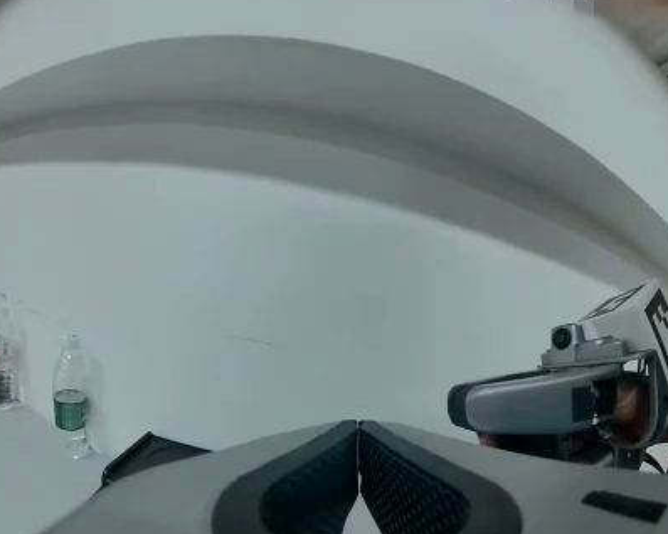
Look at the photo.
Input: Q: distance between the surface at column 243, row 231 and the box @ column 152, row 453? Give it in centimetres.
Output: 38.0 cm
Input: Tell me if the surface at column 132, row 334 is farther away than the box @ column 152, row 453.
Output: yes
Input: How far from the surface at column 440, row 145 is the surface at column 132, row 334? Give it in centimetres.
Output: 66.0 cm
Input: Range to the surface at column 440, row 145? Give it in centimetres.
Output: 46.0 cm
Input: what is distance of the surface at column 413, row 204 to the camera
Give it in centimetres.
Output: 44.0 cm
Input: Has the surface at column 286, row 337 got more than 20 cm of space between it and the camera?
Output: yes
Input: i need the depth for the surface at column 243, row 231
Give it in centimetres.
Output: 41.1 cm
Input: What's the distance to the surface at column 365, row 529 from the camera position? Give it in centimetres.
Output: 32.4 cm
